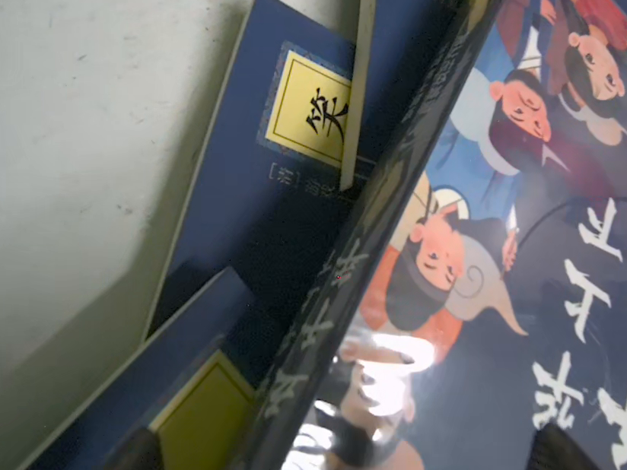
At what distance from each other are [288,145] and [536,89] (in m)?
0.082

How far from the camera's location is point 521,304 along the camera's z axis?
145 mm

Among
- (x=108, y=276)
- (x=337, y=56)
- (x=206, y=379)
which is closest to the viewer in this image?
(x=206, y=379)

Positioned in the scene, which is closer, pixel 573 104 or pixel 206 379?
pixel 206 379

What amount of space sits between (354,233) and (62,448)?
0.081 metres

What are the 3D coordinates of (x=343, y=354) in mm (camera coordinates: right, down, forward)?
(7, 24, 118)

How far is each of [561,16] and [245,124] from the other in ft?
0.377

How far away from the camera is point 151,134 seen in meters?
0.157

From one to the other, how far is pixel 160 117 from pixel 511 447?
0.132 m

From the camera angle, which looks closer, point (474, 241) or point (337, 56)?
point (474, 241)

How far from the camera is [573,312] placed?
153 mm

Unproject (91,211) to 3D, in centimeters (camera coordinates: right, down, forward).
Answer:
(-6.1, -0.7, 14.8)

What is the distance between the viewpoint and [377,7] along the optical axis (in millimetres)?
168

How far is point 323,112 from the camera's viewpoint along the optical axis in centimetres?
16.7

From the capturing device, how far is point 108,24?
0.512 feet

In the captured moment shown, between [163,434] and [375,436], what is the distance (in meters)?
0.047

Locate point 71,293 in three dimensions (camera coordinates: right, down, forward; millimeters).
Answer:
(-64, 13, 144)

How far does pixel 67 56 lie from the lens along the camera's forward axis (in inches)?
5.91

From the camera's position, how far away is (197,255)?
5.77 inches

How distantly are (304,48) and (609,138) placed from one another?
11.1 cm

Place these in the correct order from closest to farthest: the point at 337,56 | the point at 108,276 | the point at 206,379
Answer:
the point at 206,379, the point at 108,276, the point at 337,56

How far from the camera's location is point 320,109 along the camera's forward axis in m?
0.167
